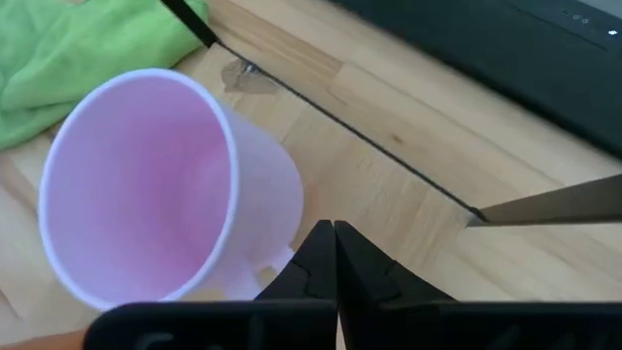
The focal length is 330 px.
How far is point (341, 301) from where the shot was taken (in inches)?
3.41

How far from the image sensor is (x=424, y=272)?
20.5 cm

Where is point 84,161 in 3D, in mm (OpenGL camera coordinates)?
(-92, 5, -130)

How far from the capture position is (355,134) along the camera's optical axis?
230 millimetres

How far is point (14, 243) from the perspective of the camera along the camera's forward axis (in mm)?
308

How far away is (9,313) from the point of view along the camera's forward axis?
0.966 ft

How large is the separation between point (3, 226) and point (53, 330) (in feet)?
0.41

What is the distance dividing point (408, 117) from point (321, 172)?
0.07 m

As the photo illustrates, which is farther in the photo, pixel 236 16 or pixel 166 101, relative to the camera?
pixel 236 16

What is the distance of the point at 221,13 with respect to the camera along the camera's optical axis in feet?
0.93

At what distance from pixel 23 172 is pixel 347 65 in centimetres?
33.6

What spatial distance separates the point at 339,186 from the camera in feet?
0.75

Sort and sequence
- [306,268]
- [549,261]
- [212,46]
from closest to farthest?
1. [306,268]
2. [549,261]
3. [212,46]

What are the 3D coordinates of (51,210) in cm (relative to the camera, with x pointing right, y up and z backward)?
(-9.8, -1.3, -12.0)

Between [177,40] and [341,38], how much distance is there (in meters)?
0.13

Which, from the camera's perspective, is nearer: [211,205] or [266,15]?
[211,205]

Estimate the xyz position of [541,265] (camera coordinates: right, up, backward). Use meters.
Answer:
(0.136, -0.053, -0.189)

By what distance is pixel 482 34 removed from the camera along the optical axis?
210 mm

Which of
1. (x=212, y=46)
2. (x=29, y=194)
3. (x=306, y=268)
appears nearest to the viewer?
(x=306, y=268)

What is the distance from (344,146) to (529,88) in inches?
4.73

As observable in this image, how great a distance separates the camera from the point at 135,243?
14.5cm

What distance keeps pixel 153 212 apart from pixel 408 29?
20.1 centimetres
